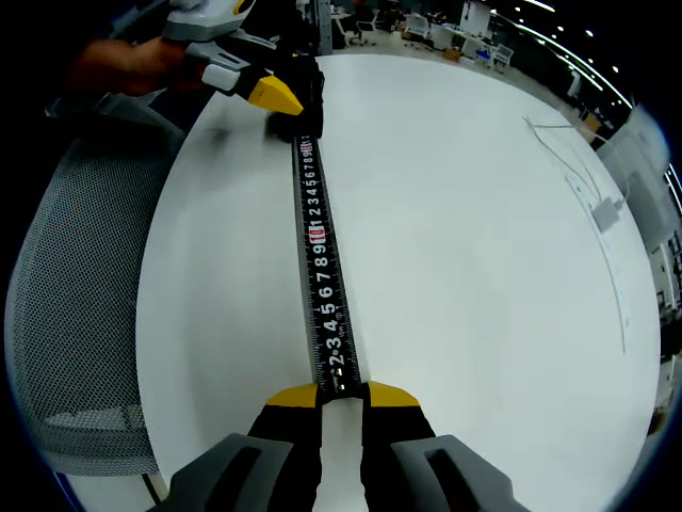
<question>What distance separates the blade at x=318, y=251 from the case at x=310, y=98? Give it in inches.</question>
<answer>5.8 inches.</answer>
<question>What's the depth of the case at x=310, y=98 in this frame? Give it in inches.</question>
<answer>6.3 inches.</answer>
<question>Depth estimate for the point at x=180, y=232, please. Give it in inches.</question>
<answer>6.5 inches.</answer>
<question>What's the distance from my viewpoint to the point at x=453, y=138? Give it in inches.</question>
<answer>8.1 inches.</answer>
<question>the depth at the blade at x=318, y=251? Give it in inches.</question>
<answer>5.4 inches.</answer>
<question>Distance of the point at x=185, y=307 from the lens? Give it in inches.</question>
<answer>5.5 inches.</answer>
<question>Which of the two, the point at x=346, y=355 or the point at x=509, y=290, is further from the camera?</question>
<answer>The point at x=509, y=290.</answer>
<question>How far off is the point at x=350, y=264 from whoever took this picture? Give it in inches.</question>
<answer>5.9 inches.</answer>
